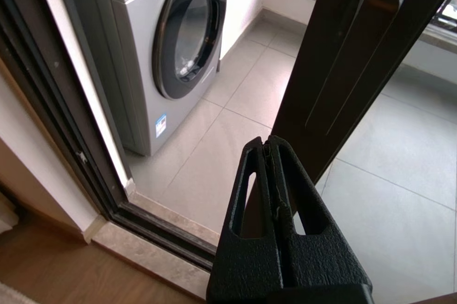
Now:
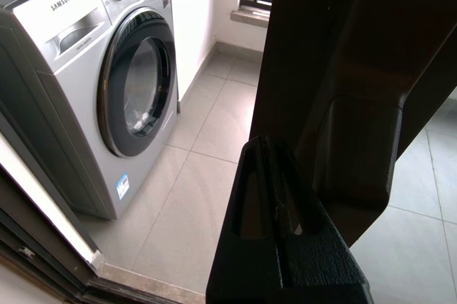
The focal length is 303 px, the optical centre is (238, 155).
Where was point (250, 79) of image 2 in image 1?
[290, 49]
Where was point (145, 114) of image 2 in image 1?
[190, 61]
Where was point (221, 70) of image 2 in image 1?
[263, 37]
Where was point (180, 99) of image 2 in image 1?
[221, 58]
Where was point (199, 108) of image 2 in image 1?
[237, 70]
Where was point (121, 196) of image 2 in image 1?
[157, 134]
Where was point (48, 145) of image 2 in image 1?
[104, 74]
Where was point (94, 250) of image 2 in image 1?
[128, 178]
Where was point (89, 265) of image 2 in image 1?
[123, 189]
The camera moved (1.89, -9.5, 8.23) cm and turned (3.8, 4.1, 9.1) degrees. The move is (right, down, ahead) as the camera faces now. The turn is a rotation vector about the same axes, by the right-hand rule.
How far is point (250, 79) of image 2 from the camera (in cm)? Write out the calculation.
In image 1: (290, 49)
Lens distortion: small
Corrected for the turn = (290, 49) rotated by (-3.8, -4.1, -9.1) degrees = (252, 67)
Parallax in y = 67 − 79 = -12 px
Pixels from centre = 67 − 155 = -88 px
Depth = (focal length × move down − pixels from centre × move ahead) ÷ parallax = (303 × (-9.5) − (-88) × 8.23) ÷ (-12) = (-2878.5 − (-724.24)) ÷ (-12) = -2154.26 ÷ (-12) = 179.5 cm
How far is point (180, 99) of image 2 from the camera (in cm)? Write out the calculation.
In image 1: (221, 58)
Lens distortion: small
Corrected for the turn = (221, 58) rotated by (-3.8, -4.1, -9.1) degrees = (186, 84)
Parallax in y = 84 − 99 = -15 px
Pixels from centre = 84 − 155 = -71 px
Depth = (focal length × move down − pixels from centre × move ahead) ÷ parallax = (303 × (-9.5) − (-71) × 8.23) ÷ (-15) = (-2878.5 − (-584.33)) ÷ (-15) = -2294.17 ÷ (-15) = 152.9 cm
